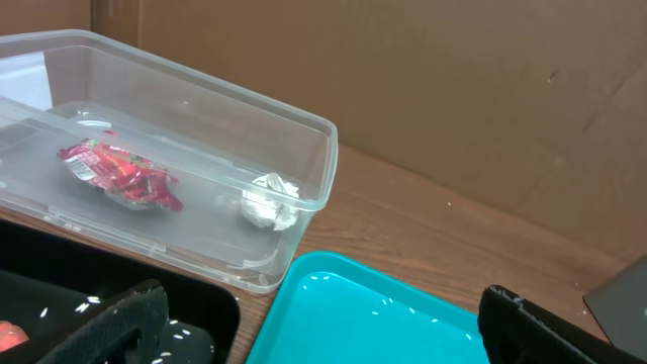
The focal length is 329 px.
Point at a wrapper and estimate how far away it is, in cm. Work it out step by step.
Pixel: (122, 175)
Endpoints: (71, 147), (182, 207)
Span in pixels = sqrt((182 - 71)**2 + (207 - 147)**2) = 126 px
Physical span ~ 9.2 cm
Depth = focal length * physical span / span in pixels = 329 * 9.2 / 126 = 24.0 cm
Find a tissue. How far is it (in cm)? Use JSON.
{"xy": [271, 198], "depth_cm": 23.8}
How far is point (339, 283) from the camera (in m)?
0.332
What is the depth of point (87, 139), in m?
0.230
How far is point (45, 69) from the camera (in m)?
0.334
